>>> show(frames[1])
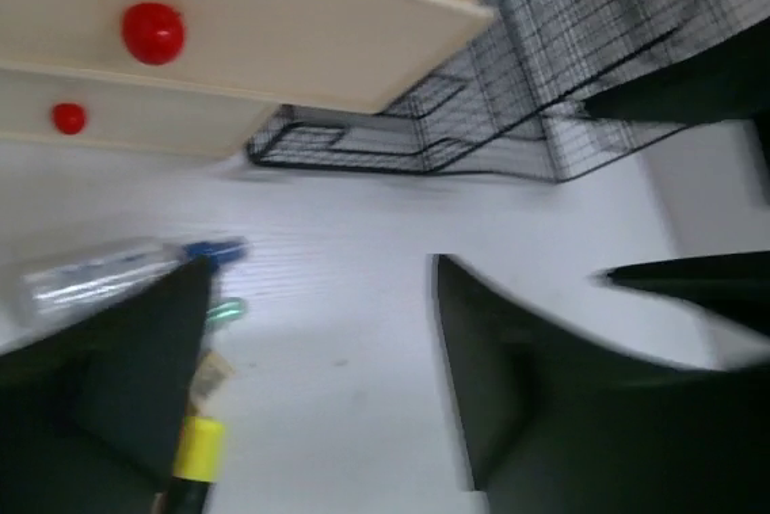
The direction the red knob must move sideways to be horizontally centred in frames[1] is right.
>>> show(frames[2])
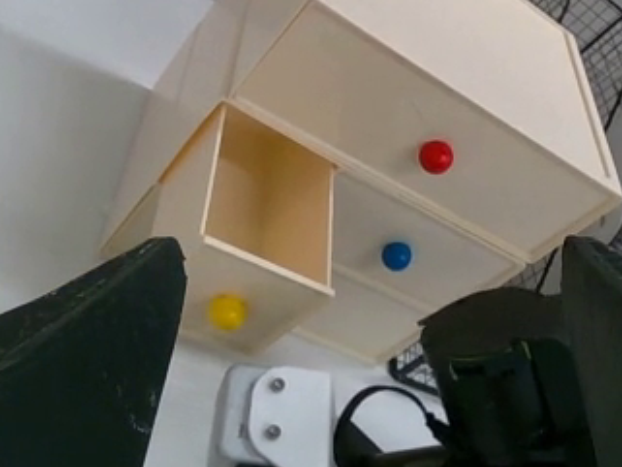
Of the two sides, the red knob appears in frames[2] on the right.
